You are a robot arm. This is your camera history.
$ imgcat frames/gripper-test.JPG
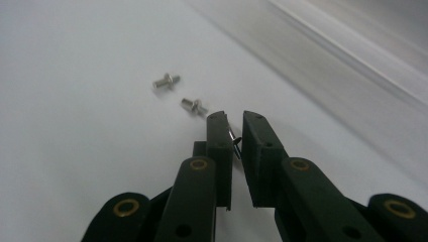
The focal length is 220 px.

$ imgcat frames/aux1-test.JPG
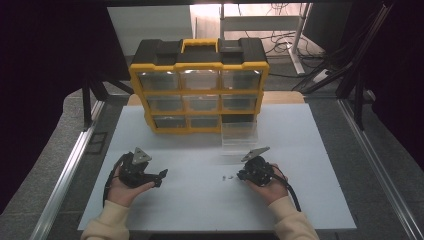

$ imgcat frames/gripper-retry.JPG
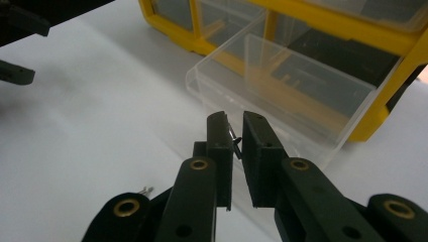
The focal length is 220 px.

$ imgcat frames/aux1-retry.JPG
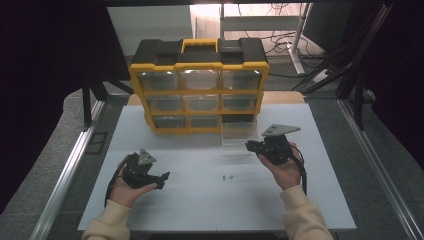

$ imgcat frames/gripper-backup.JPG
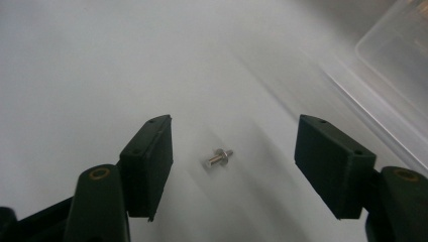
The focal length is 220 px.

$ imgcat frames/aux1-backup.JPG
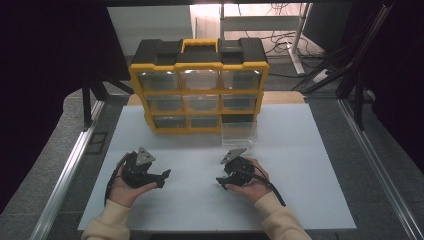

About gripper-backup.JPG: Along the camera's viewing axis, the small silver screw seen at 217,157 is 0.116m out.
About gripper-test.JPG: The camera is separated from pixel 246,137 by 0.090m.
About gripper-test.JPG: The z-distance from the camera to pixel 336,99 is 0.121m.
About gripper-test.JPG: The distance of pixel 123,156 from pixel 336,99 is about 0.122m.
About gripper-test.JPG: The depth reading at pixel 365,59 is 0.128m.
